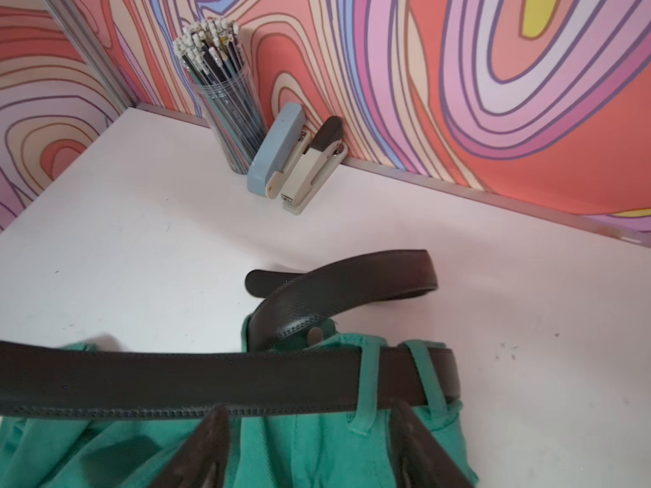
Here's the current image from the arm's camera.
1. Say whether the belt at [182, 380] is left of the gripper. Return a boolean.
true
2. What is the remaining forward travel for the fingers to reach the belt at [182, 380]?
~0.054 m
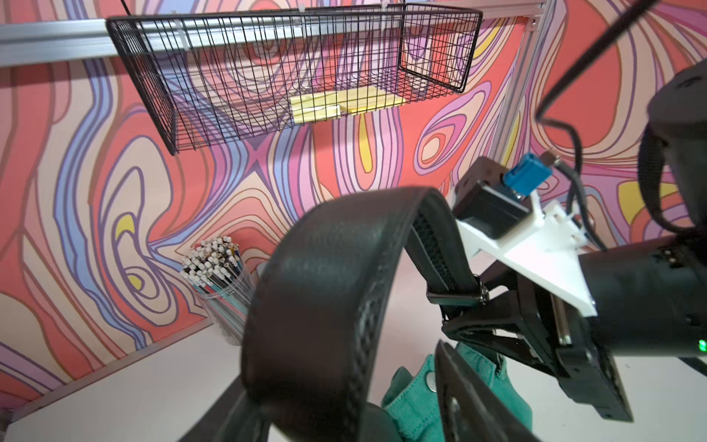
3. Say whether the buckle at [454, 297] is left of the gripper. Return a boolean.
false
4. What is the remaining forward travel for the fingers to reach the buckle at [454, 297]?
~0.074 m
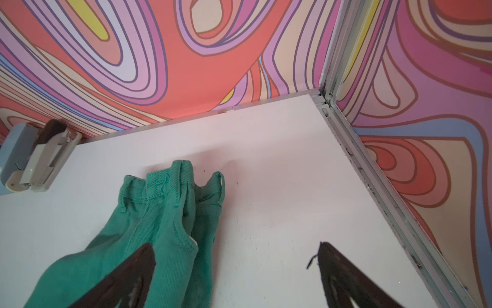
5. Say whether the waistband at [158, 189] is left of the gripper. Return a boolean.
true
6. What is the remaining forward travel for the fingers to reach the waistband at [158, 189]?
~0.139 m
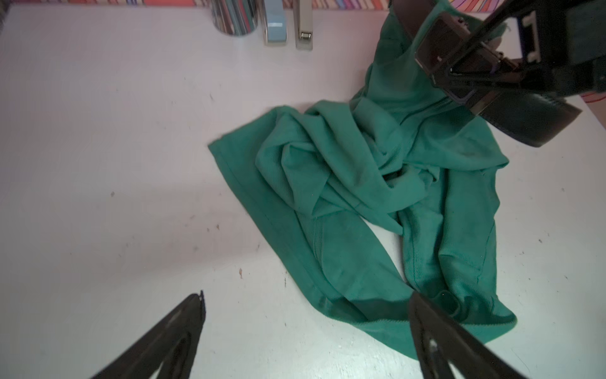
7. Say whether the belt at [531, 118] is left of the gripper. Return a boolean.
false
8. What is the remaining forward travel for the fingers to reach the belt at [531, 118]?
~0.107 m
